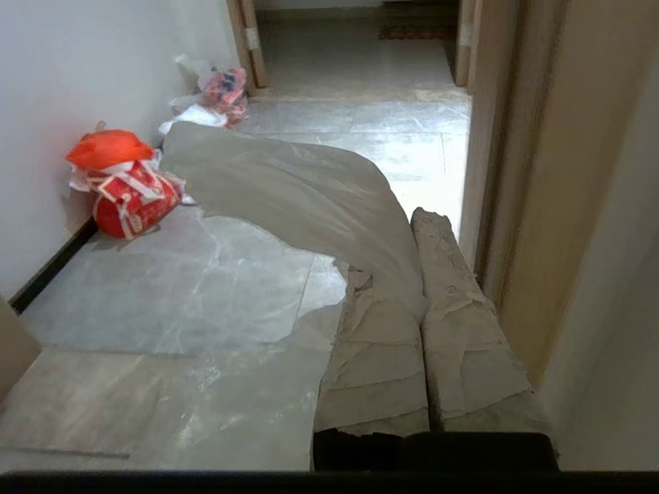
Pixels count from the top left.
If I'm looking through this camera, how far away is the spot at pixel (x=653, y=450), in centimeters?
=> approximately 39.6 centimetres
100 centimetres: is the spot at pixel (x=230, y=25) farther than that from the camera? (yes/no)
=> yes
At what distance from the camera does the spot at pixel (x=356, y=51) appear, in centimeters?
=> approximately 294.1 centimetres
Is the spot at pixel (x=279, y=318) at a shallower depth than the spot at pixel (x=225, y=44)? (yes/no)
=> yes
The spot at pixel (x=108, y=344): more than 50 centimetres from the lens or not? (yes/no)
=> yes
The spot at pixel (x=531, y=213) and the spot at pixel (x=279, y=318): distance, in centimeters?
=> approximately 84.4 centimetres
Give me the range from the camera to the spot at pixel (x=531, y=213). Report lengths in centimeters.
=> approximately 40.3 centimetres
